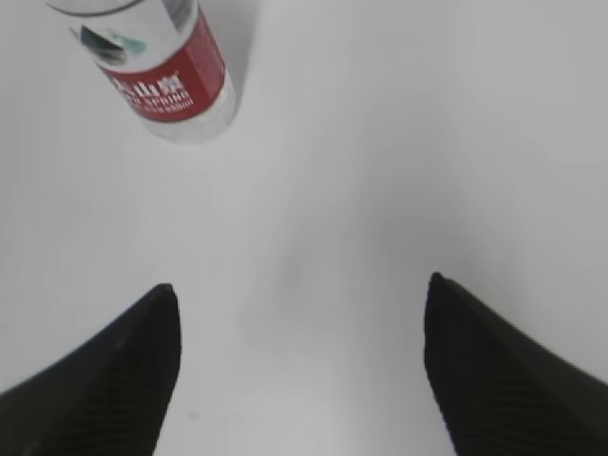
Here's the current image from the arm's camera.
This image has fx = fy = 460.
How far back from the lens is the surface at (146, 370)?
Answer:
9.7 centimetres
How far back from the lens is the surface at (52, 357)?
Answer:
27.2 centimetres
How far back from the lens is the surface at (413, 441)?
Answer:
24.1 centimetres
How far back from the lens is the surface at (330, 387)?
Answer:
25.3 centimetres
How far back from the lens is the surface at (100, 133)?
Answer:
32.0 centimetres
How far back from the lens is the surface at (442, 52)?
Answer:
31.6 centimetres
